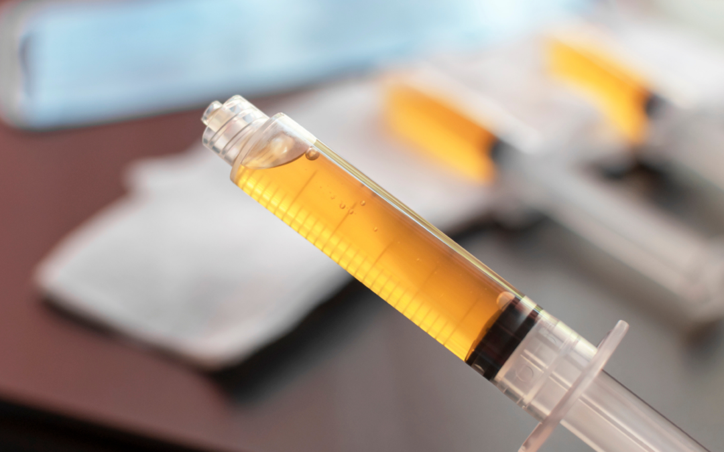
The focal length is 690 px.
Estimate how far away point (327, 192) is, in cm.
10.6
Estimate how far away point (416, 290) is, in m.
0.10
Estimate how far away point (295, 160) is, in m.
0.11
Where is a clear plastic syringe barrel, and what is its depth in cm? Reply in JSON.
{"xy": [360, 228], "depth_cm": 10.5}
